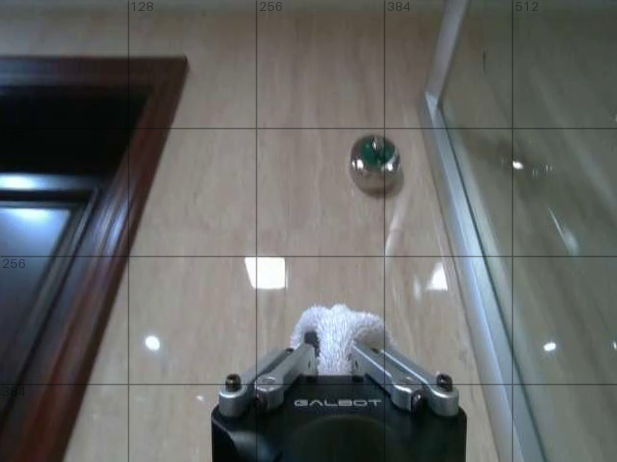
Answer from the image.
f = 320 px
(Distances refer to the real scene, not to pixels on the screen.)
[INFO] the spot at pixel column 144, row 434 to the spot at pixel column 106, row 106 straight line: 435 millimetres
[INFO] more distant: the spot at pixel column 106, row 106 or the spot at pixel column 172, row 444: the spot at pixel column 106, row 106
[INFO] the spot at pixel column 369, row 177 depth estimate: 454 millimetres
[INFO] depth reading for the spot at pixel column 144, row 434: 320 millimetres
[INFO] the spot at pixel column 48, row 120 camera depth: 549 millimetres
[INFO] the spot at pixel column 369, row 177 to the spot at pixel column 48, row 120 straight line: 552 millimetres
